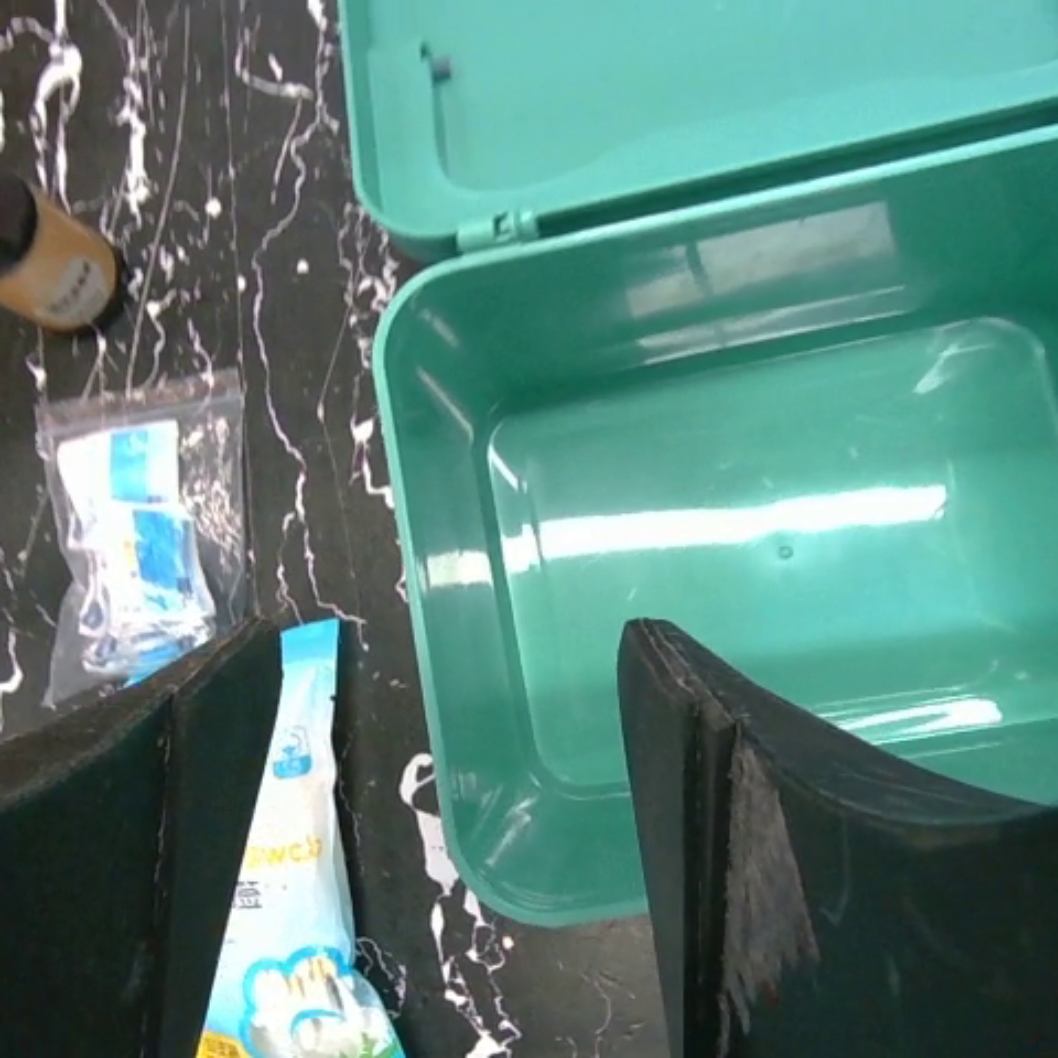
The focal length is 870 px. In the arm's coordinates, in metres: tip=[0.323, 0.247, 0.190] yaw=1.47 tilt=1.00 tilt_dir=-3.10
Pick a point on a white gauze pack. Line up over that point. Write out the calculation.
White gauze pack: at (289, 997)
Going straight down, the gripper lands at: (561, 631)
Error right in the picture ≈ -0.096 m
Error up in the picture ≈ -0.130 m
Picture right, in the arm's axes = (cos(yaw), sin(yaw)) = (cos(1.47), sin(1.47)) = (0.101, 0.995)
Picture up, in the arm's axes = (-sin(yaw), cos(yaw)) = (-0.995, 0.101)
Move = error right × picture right + error up × picture up = -0.096 × (0.101, 0.995) + (-0.130) × (-0.995, 0.101) = (0.120, -0.109) m
New position = tip + move = (0.323, 0.247) + (0.120, -0.109) = (0.443, 0.138) m
Distance to move = √(0.120² + (-0.109)²) = 0.162 m
Already lined up (within 0.02 m)? 0.162 ≥ 0.02, so no
